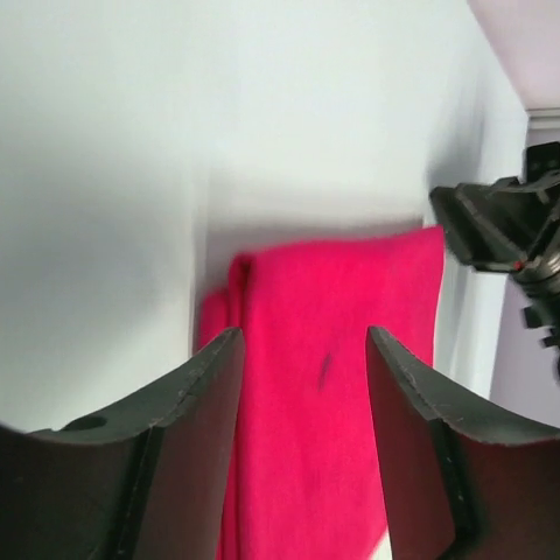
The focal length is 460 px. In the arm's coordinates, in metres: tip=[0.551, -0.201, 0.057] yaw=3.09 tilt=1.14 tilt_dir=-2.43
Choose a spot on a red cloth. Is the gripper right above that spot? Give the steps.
Red cloth: at (305, 501)
Where the gripper would land: (214, 313)
Error right in the picture ≈ 0.047 m
Error up in the picture ≈ -0.107 m
Picture right, in the arm's axes = (cos(yaw), sin(yaw)) = (cos(3.09), sin(3.09)) = (-0.999, 0.052)
Picture up, in the arm's axes = (-sin(yaw), cos(yaw)) = (-0.052, -0.999)
Move = error right × picture right + error up × picture up = 0.047 × (-0.999, 0.052) + (-0.107) × (-0.052, -0.999) = (-0.041, 0.109) m
Goal = tip + move = (0.551, -0.201) + (-0.041, 0.109) = (0.510, -0.092) m
Length of the move = √((-0.041)² + 0.109²) = 0.116 m
Lined up (within 0.02 m)? 0.116 ≥ 0.02, so no
